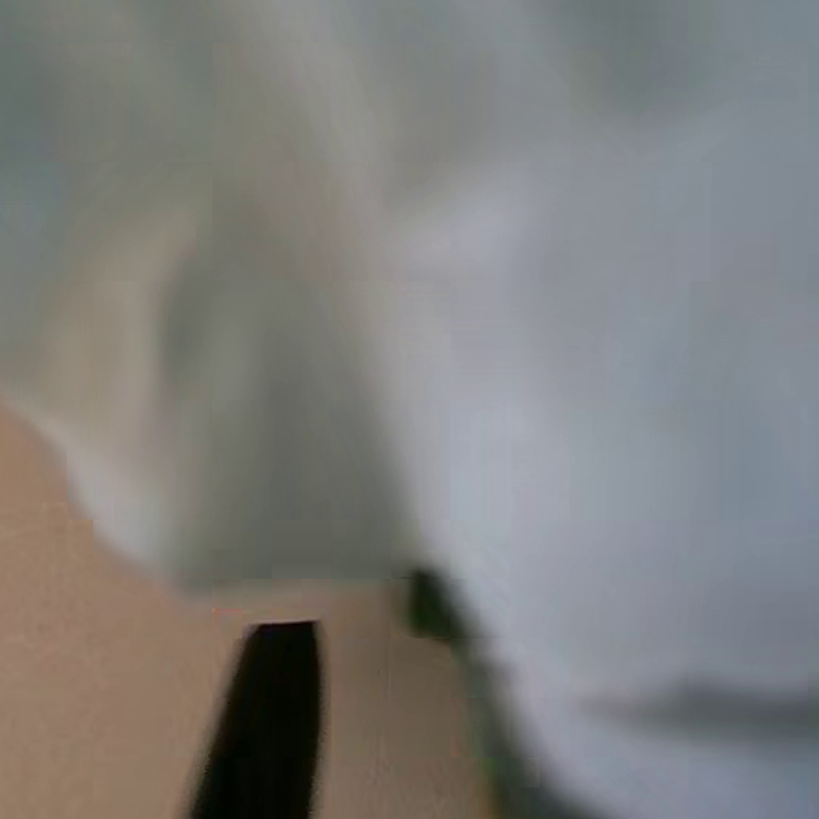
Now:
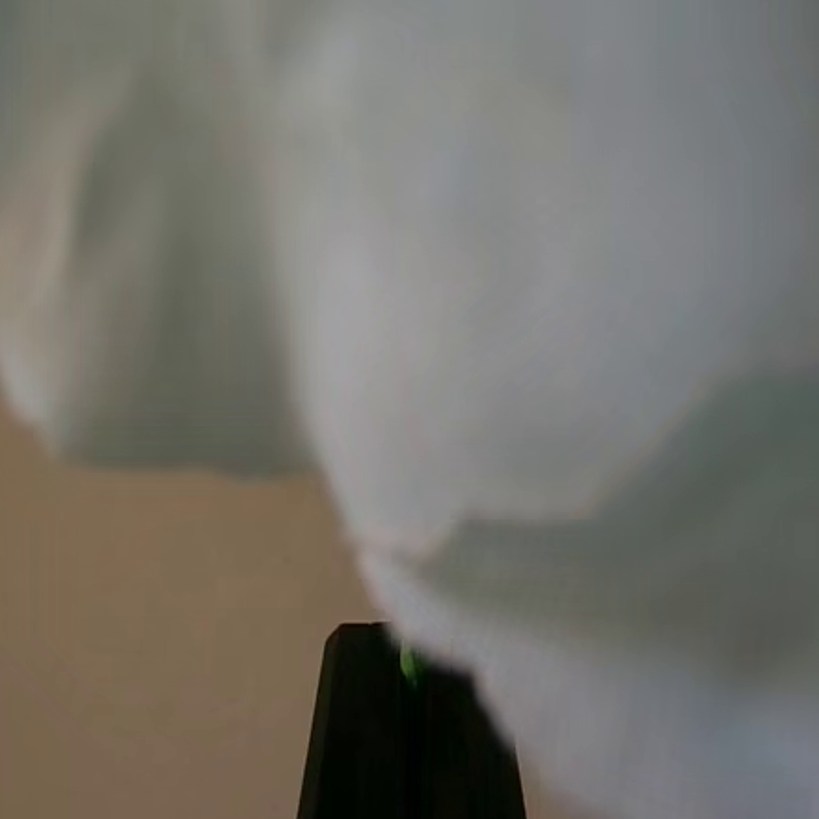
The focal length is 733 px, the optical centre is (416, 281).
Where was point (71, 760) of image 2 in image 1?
out of view
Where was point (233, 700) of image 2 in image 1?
out of view
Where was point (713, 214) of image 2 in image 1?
out of view
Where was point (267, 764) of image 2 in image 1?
out of view
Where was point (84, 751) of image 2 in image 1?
out of view
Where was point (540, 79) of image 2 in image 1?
out of view
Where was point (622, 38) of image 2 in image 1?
out of view
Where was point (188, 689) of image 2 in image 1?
out of view
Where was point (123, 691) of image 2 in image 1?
out of view
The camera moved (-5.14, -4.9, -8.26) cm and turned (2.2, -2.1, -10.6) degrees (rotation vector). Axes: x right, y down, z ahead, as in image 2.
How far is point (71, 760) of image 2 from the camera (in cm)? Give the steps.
Match in image 1: out of view, so can't triangulate
Depth by eye ~ 21.6 cm
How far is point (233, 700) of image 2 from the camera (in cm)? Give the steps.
Match in image 1: out of view, so can't triangulate
Depth by eye ~ 20.9 cm
